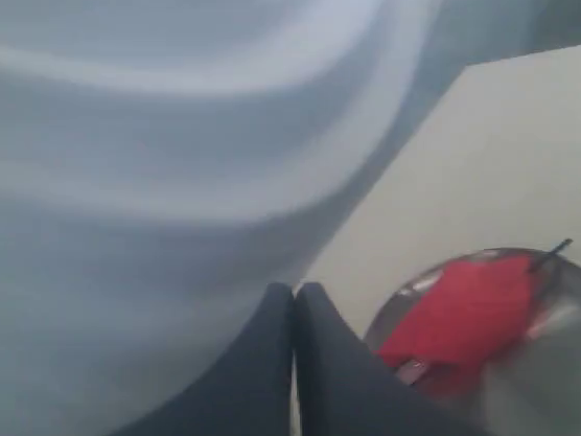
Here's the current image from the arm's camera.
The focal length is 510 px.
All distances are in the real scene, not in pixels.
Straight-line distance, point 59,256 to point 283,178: 46.2 centimetres.
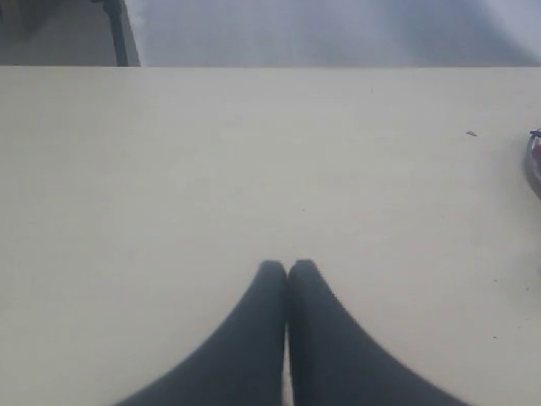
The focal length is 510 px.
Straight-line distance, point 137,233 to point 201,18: 67.3 centimetres.
